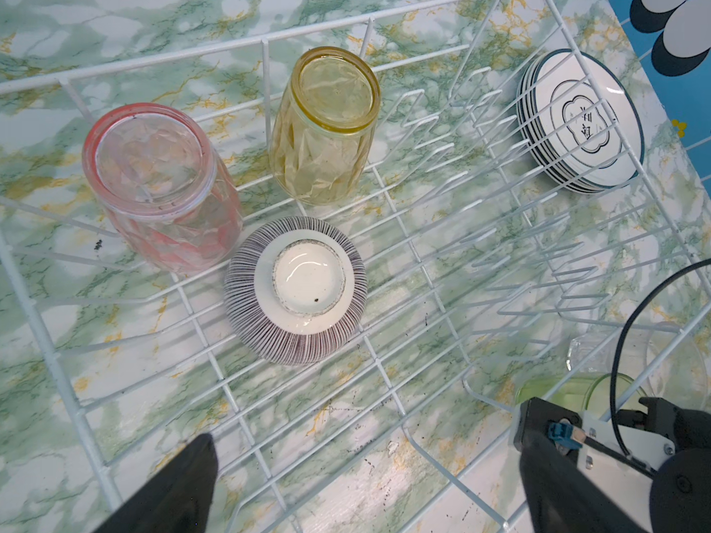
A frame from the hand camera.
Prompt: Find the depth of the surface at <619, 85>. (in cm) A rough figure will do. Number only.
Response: 43

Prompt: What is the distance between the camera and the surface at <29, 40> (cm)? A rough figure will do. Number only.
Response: 28

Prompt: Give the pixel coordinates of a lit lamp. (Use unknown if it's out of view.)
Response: unknown

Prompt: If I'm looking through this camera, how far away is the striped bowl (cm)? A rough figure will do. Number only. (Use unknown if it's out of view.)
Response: 23

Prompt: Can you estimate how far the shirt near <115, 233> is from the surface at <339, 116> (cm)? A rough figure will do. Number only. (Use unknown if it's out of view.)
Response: unknown

